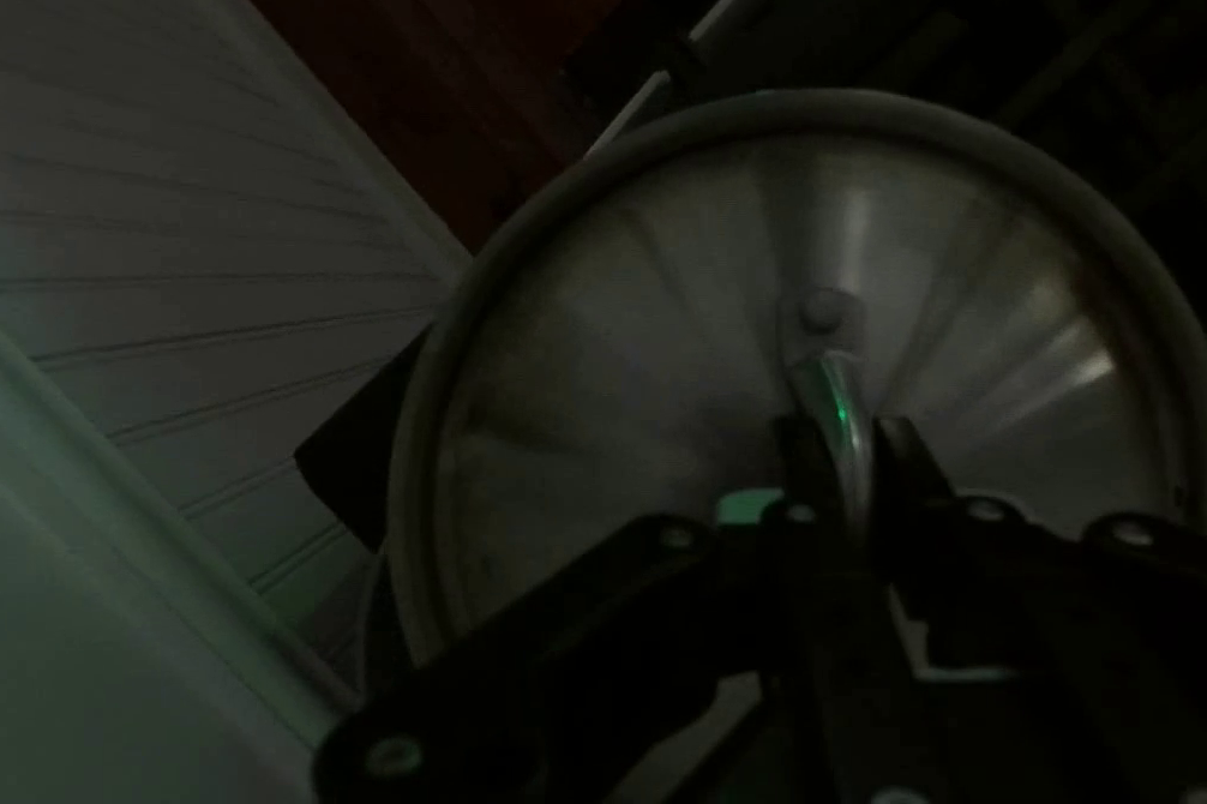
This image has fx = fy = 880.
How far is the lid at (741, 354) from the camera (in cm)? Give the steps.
Real size ≈ 16.8 cm
Endpoints: (405, 404), (1180, 291)
Size in the image = √((1180 − 405)² + (404 − 291)²) = 783 px
Depth = focal length × real size / size in the image = 880 × 16.8 / 783 = 18.9 cm
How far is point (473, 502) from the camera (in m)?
0.19
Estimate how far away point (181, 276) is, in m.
0.54
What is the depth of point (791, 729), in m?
0.09
